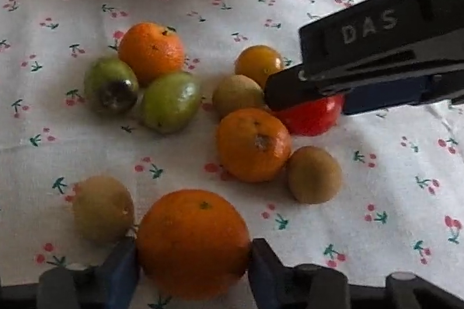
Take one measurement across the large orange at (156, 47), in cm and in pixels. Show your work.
True size ≈ 3.3 cm
Opposite edges: (125, 63), (179, 37)
Size in the image = √((179 − 125)² + (63 − 37)²) = 60 px
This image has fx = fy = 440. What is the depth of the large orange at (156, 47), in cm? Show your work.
Distance from the camera = focal length × true size / size in the image = 440 × 3.3 / 60 = 24.2 cm
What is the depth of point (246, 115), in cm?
20.2
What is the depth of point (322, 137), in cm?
23.0
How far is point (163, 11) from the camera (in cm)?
29.0
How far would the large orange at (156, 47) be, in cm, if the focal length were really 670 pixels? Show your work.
Distance from the camera = focal length × true size / size in the image = 670 × 3.3 / 60 = 36.9 cm
